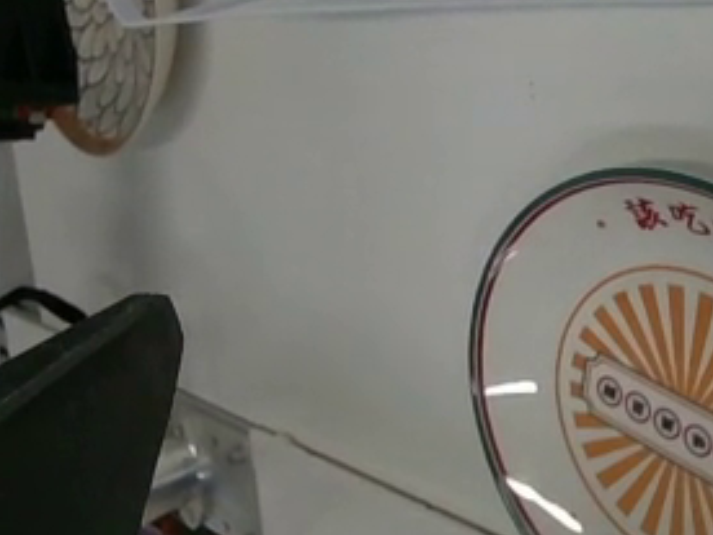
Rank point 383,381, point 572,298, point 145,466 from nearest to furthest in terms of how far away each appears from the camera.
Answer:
point 145,466 → point 572,298 → point 383,381

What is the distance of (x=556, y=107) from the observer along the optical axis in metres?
0.39

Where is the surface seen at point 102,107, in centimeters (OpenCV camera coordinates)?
(-16.2, -10.4, 67.6)

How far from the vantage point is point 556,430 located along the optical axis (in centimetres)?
42.5

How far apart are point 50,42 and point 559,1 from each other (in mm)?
296

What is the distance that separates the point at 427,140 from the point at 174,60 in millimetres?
227

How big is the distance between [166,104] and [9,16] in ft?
0.41

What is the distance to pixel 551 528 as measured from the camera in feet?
1.41

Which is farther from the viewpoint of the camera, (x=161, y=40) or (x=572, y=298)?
(x=161, y=40)

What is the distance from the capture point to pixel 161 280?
706mm

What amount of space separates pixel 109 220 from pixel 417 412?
0.33 metres

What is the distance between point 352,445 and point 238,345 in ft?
0.37

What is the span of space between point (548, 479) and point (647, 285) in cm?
10.4

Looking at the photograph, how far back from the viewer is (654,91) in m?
0.35

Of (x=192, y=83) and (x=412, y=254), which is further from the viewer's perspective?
(x=192, y=83)

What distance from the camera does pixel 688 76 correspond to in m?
0.34

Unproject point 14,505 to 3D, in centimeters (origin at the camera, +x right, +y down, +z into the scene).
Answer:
(-3.3, 2.3, 10.6)

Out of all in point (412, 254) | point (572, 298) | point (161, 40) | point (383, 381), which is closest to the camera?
point (572, 298)

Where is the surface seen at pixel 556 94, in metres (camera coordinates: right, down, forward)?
(0.078, -0.068, 0.389)

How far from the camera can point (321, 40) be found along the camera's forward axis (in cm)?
50.1

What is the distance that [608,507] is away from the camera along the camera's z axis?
1.358 ft

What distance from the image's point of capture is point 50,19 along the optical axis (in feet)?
1.80
